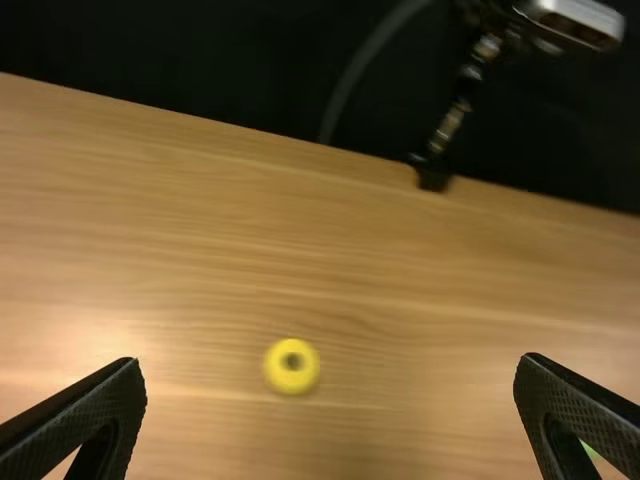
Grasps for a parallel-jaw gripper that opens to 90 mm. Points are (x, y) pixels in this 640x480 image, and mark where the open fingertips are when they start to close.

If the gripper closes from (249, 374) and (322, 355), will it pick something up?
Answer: Yes

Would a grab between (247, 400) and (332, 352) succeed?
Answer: Yes

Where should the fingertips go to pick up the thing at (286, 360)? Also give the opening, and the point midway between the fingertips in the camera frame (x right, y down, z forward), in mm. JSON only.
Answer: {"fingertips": [[258, 348], [321, 392]], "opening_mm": 68, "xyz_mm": [-30, 117, 345]}

